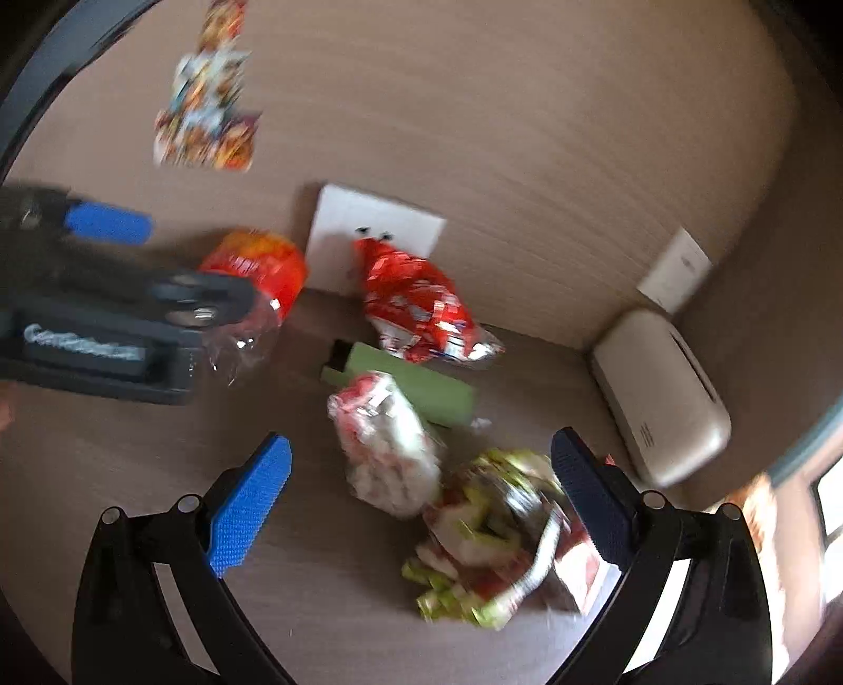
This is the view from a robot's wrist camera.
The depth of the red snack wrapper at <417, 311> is 19 cm.
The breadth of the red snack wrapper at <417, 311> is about 6 cm.
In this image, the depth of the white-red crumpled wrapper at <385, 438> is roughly 13 cm.
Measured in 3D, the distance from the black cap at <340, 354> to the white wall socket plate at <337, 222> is 9 cm.
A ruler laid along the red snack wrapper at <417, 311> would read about 10 cm.
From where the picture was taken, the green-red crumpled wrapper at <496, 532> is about 11 cm away.
